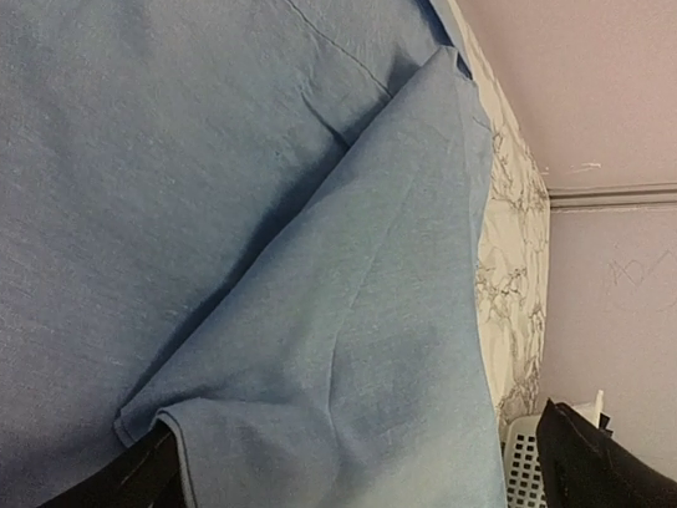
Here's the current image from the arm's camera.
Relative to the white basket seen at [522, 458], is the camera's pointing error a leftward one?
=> Yes.
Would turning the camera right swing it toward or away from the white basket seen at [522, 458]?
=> Toward.
